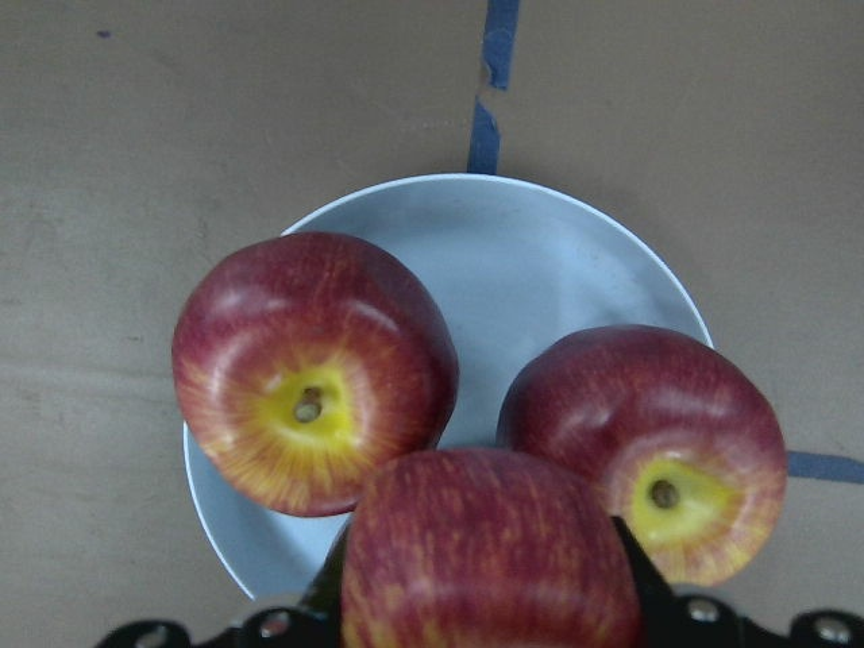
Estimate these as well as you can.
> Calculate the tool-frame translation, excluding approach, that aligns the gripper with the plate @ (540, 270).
2.3 cm right, 7.1 cm up
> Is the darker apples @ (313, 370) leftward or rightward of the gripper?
left
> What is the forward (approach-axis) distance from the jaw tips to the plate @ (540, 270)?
approx. 6.1 cm
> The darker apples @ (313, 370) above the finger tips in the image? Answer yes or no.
yes
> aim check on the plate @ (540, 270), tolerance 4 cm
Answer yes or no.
no
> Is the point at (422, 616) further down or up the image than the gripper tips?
down
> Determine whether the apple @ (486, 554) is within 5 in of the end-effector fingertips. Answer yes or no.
yes
